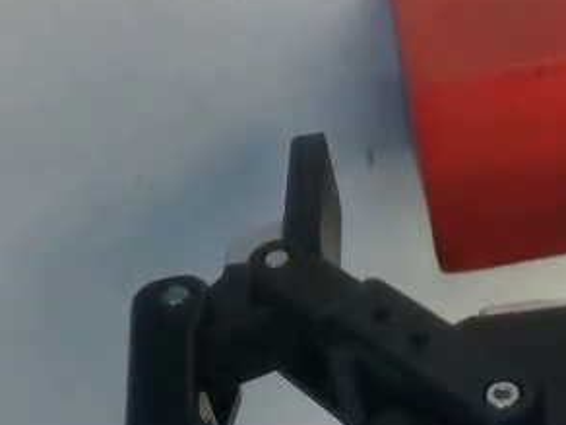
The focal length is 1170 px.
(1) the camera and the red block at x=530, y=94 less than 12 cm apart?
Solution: No.
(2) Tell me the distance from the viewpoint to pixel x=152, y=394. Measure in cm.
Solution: Around 16.0 cm.
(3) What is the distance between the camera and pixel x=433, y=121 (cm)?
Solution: Around 22.2 cm.
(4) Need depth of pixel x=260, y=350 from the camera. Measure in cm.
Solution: Around 17.7 cm.
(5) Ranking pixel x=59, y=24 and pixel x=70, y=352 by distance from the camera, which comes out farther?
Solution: Pixel x=70, y=352.
